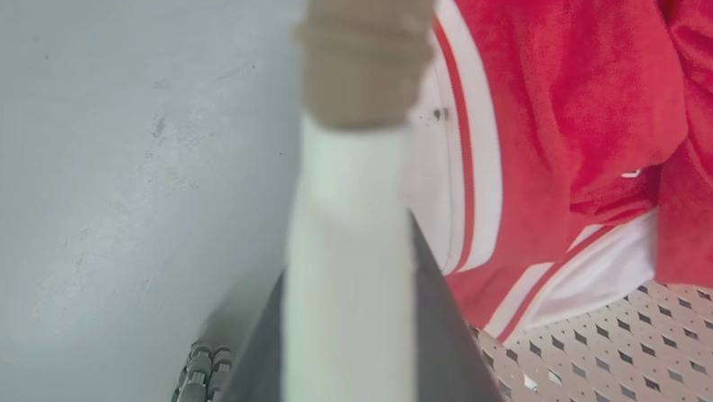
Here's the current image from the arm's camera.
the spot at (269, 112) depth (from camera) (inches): 17.2
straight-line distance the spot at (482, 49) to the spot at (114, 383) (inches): 19.6
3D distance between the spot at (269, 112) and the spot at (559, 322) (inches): 12.6
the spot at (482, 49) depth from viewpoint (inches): 6.9
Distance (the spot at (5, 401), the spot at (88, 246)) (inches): 7.5
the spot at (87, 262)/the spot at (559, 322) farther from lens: spot at (87, 262)
